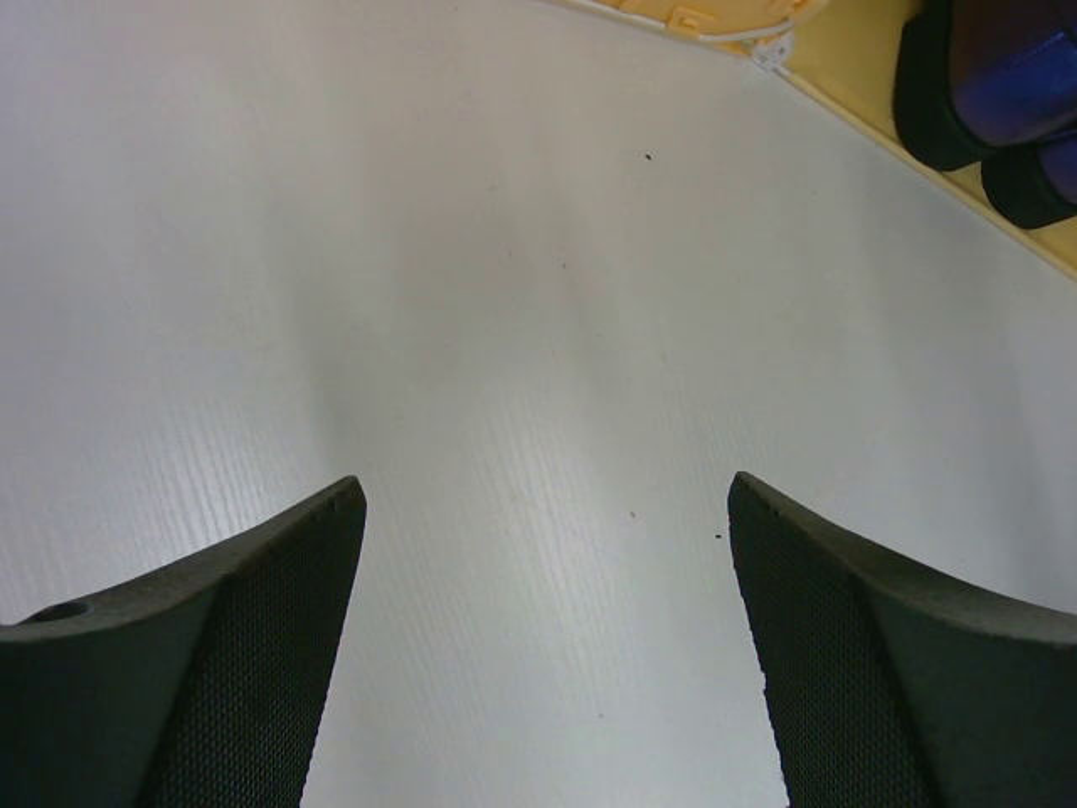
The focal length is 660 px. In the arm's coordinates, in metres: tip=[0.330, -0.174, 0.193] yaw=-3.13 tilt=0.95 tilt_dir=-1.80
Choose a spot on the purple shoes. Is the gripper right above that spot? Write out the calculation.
Purple shoes: pixel (1010, 76)
Spot straight below the gripper: (425, 457)
Offset right in the image ≈ 0.300 m
Offset up in the image ≈ 0.202 m
Image right, in the arm's axes = (cos(yaw), sin(yaw)) = (cos(-3.13), sin(-3.13)) = (-1.000, -0.012)
Image up, in the arm's axes = (-sin(yaw), cos(yaw)) = (0.012, -1.000)
Move = offset right × image right + offset up × image up = 0.300 × (-1.000, -0.012) + 0.202 × (0.012, -1.000) = (-0.298, -0.206) m
Target = tip + move = (0.330, -0.174) + (-0.298, -0.206) = (0.032, -0.380) m
Length of the move = √((-0.298)² + (-0.206)²) = 0.362 m
Lined up (within 0.02 m)? 0.362 ≥ 0.02, so no
